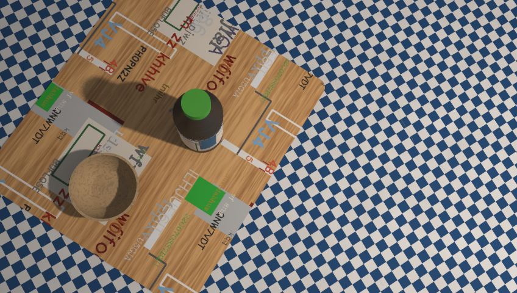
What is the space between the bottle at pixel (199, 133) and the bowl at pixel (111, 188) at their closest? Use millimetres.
67 millimeters
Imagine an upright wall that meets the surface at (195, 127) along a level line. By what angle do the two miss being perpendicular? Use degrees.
62 degrees
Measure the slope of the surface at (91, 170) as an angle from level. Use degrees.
59 degrees
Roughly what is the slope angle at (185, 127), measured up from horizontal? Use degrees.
62 degrees
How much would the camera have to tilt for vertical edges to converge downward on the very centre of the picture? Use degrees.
11 degrees
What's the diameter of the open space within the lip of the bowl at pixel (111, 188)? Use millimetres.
76 millimeters
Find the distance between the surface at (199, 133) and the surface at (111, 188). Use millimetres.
159 millimeters
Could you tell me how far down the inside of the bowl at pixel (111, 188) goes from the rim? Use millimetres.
30 millimeters
